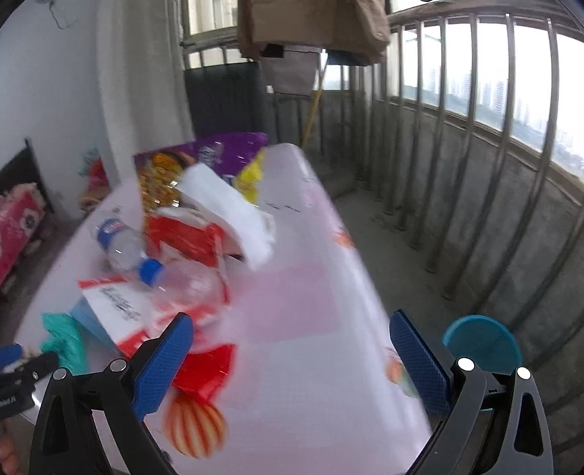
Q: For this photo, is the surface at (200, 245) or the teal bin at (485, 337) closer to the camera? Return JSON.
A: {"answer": "surface at (200, 245)"}
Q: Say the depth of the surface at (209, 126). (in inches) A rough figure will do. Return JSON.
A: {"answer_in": 38}
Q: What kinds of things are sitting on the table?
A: Clear plastic bottles with blue caps, colourful wrappers or packets, and a crumpled teal item.
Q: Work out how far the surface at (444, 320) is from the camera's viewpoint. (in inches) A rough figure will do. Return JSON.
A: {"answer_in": 27}
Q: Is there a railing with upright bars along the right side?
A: Yes, there is.
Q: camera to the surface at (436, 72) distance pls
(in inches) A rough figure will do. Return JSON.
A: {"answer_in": 25}
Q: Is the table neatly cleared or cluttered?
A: The table is cluttered at its left and far end, with bare space on the right.
